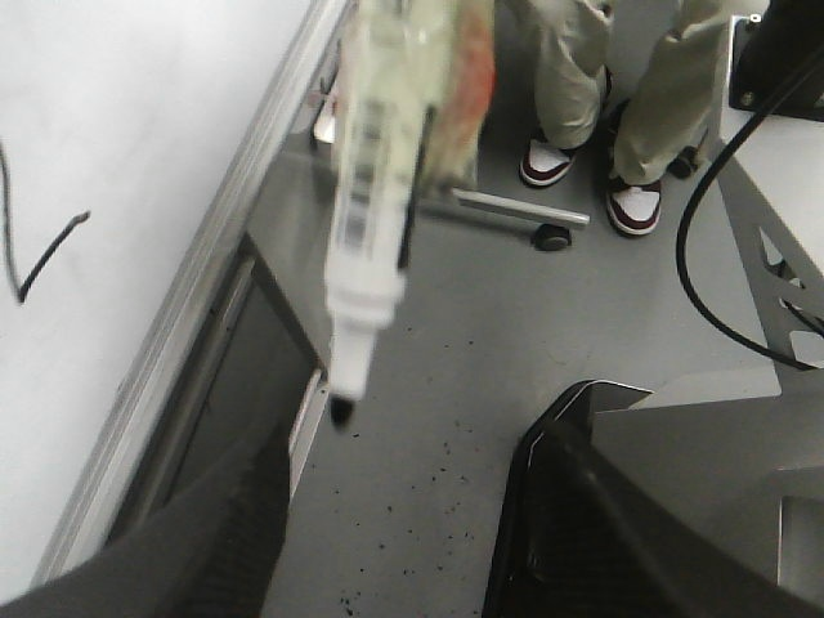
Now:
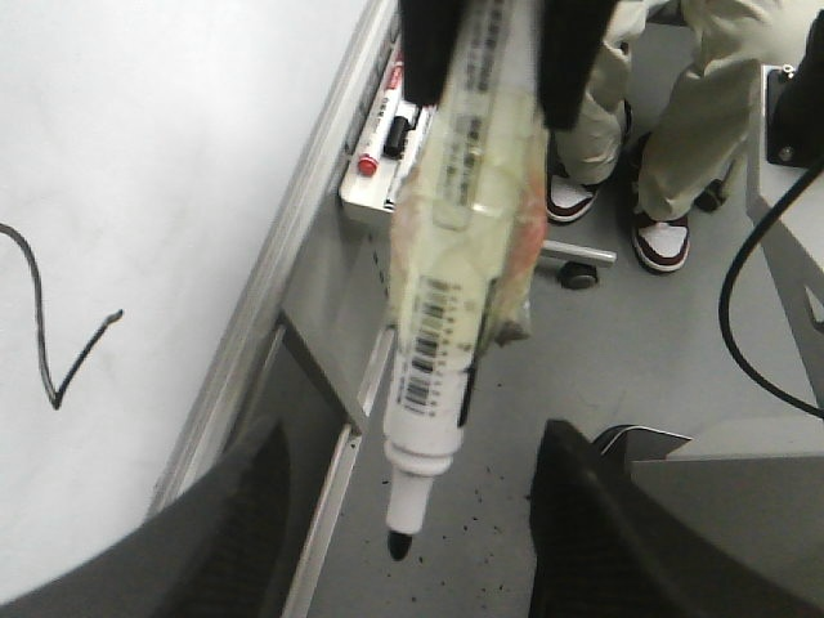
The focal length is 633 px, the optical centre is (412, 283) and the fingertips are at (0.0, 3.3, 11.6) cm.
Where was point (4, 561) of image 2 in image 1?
out of view
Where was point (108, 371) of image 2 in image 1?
[73, 271]
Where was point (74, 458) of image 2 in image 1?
[37, 353]
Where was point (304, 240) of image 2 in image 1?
[273, 160]
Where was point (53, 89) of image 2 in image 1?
out of view
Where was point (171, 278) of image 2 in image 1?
[139, 185]
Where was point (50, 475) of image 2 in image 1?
[13, 367]
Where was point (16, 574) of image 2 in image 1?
out of view
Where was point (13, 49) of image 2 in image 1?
out of view
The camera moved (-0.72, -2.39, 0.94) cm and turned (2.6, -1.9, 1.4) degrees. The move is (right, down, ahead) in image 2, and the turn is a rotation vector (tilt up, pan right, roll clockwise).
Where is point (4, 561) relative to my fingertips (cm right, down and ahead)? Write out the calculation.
Same point in image 1: out of view, so can't triangulate
Depth: about 21.4 cm
Right of the camera = (x - centre x) * depth / focal length = (4 - 412) * 21.4 / 633 = -13.8 cm
Down from the camera = (y - centre y) * depth / focal length = (561 - 283) * 21.4 / 633 = 9.4 cm
From the fingertips = (right, down, depth) - fingertips = (-13.8, 9.4, 21.4) - (0.0, 3.3, 11.6) = (-13.8, 6.1, 9.8) cm
Between the fingers? no
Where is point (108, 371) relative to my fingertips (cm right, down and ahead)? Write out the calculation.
Same point in image 1: (73, 271)
Lens distortion: small
Corrected for the turn = (73, 271) rotated by (-2.6, 1.9, -1.4) degrees = (100, 308)
Parallax in y = 308 - 371 = -63 px
Pixels from centre = 308 - 283 = 25 px
Depth = (focal length * move down - pixels from centre * move ahead) / parallax = (633 * (-2.39) - 25 * 0.94) / (-63) = (-1512.87 - 23.5) / (-63) = -1536.37 / (-63) = 24.4 cm
Right of the camera: about -11.5 cm
Down from the camera: about 3.4 cm
From the fingertips = (right, down, depth) - fingertips = (-11.5, 3.4, 24.4) - (0.0, 3.3, 11.6) = (-11.5, 0.1, 12.8) cm
Between the fingers? no
